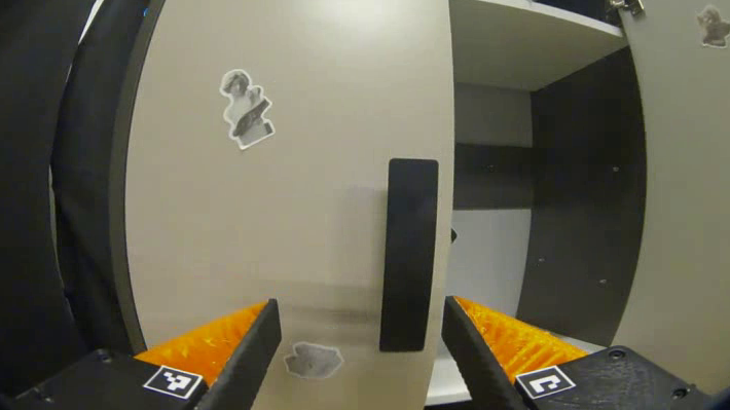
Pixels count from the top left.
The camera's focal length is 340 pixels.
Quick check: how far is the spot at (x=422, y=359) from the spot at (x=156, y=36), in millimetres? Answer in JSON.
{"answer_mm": 375}
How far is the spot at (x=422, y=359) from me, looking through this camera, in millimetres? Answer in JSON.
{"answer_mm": 237}
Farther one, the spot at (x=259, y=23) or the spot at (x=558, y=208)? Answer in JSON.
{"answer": "spot at (x=558, y=208)"}
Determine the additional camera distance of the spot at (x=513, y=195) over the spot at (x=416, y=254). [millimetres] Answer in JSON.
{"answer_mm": 285}
